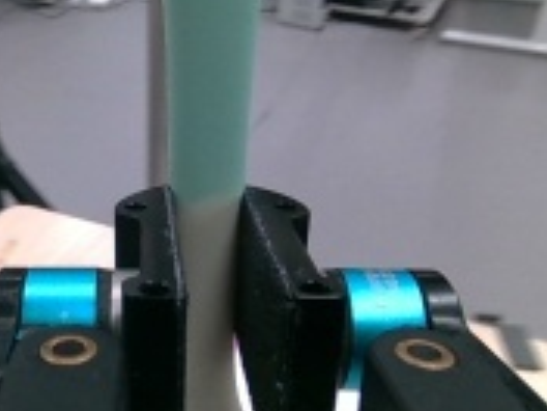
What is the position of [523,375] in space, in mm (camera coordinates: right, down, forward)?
(175, 122, 526)

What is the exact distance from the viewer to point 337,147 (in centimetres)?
218.6

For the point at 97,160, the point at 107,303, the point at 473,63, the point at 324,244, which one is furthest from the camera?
the point at 473,63

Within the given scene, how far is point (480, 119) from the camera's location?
8.040 feet

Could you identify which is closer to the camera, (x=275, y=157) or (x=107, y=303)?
(x=107, y=303)

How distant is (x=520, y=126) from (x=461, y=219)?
26.72 inches

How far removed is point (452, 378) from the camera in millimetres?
69

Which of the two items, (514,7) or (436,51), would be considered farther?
(514,7)

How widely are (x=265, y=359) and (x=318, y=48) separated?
293.1cm

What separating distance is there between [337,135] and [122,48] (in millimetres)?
1065

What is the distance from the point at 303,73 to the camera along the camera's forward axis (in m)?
2.697

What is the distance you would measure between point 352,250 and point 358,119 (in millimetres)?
759

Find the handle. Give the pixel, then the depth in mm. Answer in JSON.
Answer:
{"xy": [212, 14], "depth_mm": 81}

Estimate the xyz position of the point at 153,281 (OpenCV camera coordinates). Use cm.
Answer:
(-1.4, 0.9, 7.7)

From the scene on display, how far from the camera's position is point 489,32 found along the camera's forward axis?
3228mm

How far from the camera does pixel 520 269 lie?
174.5 cm

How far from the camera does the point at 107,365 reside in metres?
0.064

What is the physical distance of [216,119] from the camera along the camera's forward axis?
8.6 centimetres
